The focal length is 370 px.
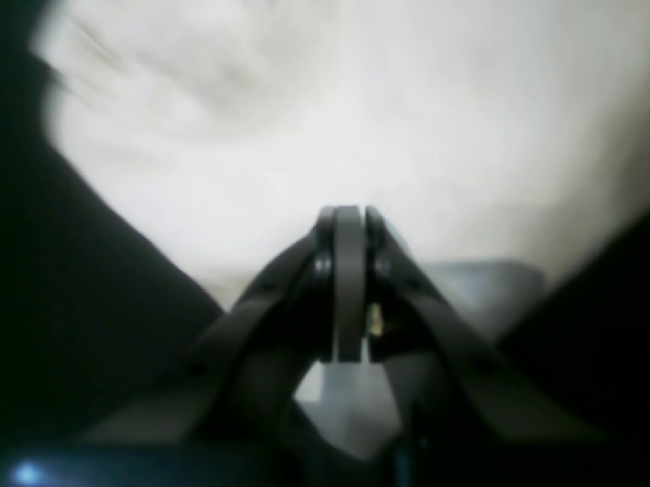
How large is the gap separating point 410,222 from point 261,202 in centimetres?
6.3

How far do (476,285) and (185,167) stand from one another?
0.131 m

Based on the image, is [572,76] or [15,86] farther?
[15,86]

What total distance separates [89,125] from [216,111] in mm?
74

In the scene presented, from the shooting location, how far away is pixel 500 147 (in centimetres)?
12.0

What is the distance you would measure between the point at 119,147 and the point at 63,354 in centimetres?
12.7

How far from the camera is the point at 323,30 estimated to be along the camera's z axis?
0.441 ft

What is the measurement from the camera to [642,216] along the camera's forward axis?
0.358 ft

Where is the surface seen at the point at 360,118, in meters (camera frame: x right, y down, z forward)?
(0.013, -0.046, 0.135)

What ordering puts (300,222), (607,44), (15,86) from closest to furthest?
(607,44)
(300,222)
(15,86)

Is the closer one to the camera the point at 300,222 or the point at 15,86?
the point at 300,222

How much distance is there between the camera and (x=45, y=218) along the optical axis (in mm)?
205

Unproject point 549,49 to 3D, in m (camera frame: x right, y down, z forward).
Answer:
(0.070, -0.060, 0.110)

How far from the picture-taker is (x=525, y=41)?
112 mm

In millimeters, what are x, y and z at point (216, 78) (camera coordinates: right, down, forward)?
(-44, -68, 155)

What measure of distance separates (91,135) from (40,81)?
4.3cm

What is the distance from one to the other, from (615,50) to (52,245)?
26.2 cm

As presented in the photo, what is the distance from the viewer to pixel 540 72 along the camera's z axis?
112 millimetres

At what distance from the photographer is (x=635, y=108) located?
10.5 centimetres

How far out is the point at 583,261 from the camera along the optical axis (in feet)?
0.382

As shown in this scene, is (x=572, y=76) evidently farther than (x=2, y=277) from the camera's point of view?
No

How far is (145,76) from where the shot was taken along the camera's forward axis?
0.552 feet

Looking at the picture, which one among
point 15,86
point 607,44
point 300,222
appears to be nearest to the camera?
point 607,44
